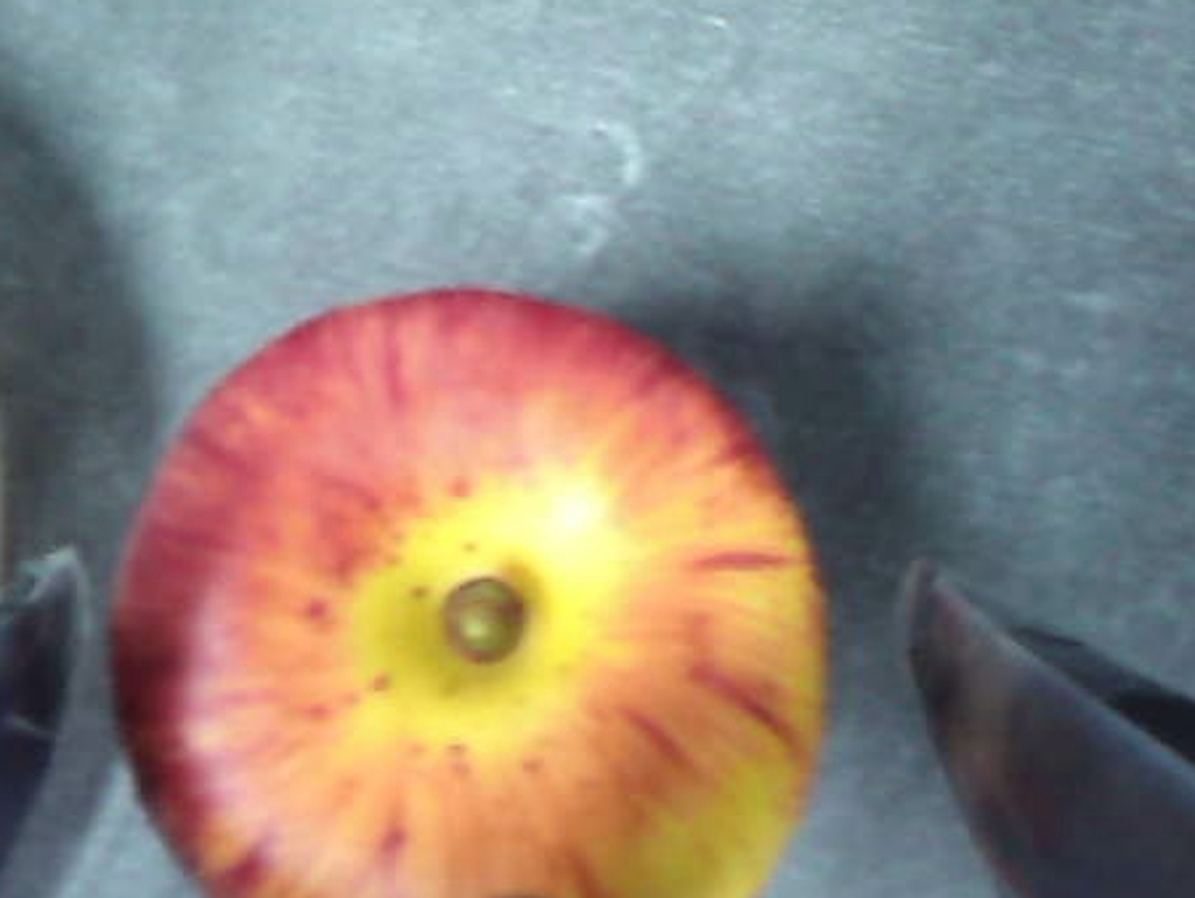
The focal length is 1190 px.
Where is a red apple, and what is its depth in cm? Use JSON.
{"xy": [468, 638], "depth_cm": 10.1}
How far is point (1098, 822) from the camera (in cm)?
10.0
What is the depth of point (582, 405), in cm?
10.7
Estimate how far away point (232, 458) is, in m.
0.108
